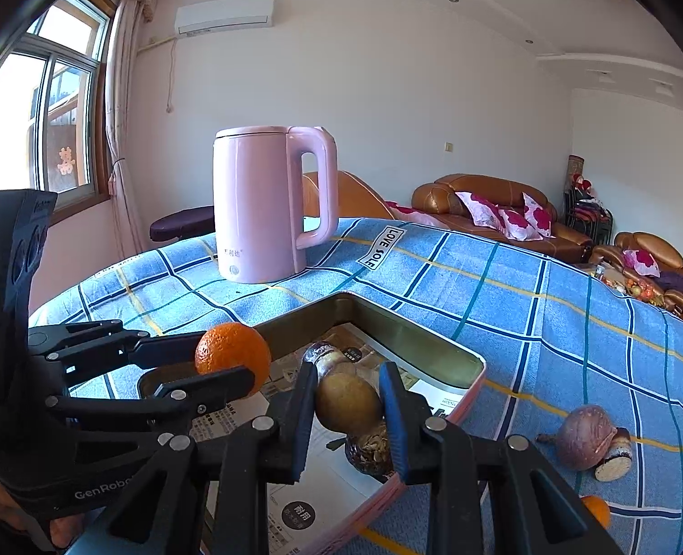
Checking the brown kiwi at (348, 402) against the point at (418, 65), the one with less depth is the brown kiwi at (348, 402).
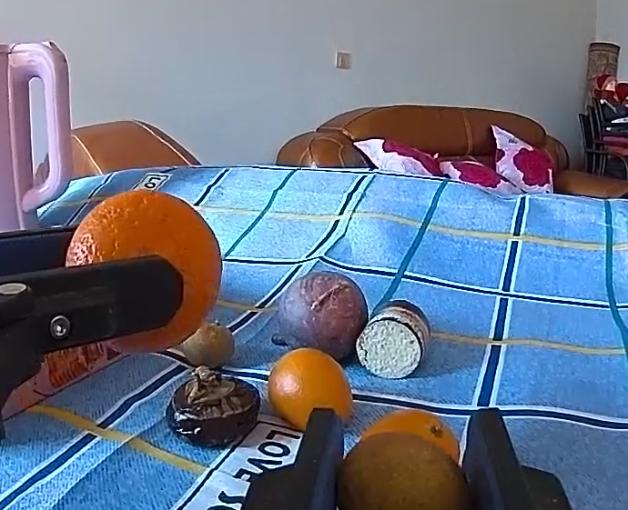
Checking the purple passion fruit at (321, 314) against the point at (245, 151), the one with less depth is the purple passion fruit at (321, 314).
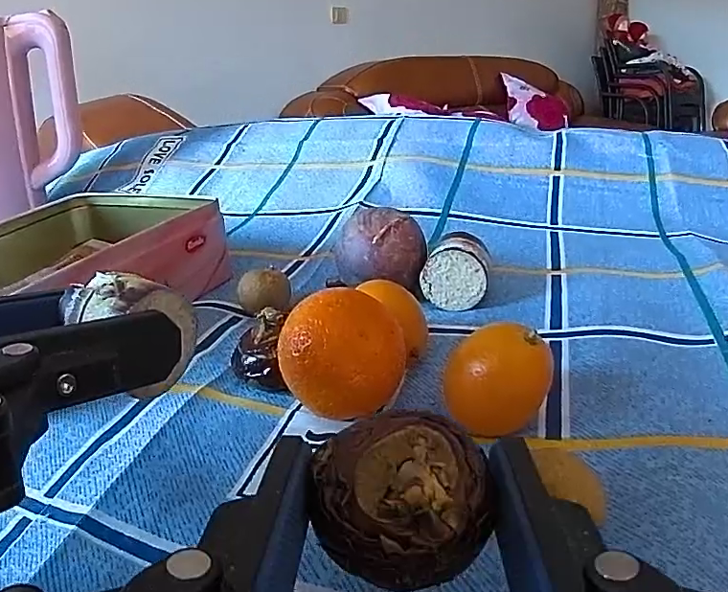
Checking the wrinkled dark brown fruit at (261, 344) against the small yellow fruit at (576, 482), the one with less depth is the small yellow fruit.
